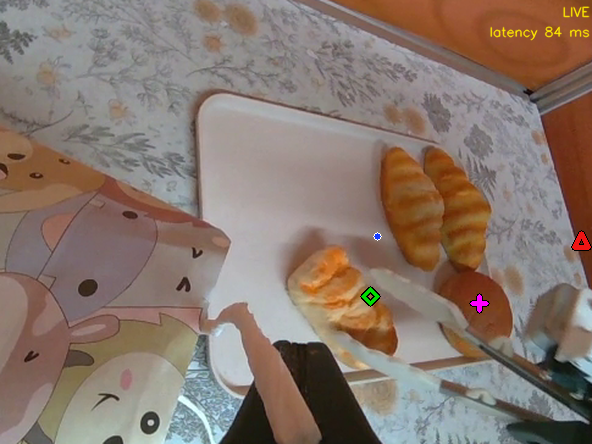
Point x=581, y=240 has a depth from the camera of 79 cm.
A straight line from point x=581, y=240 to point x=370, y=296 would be 55 cm long.
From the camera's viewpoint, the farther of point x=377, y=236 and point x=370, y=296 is point x=377, y=236.
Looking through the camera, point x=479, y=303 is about 51 cm away.
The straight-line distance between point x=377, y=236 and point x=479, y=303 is 13 cm.
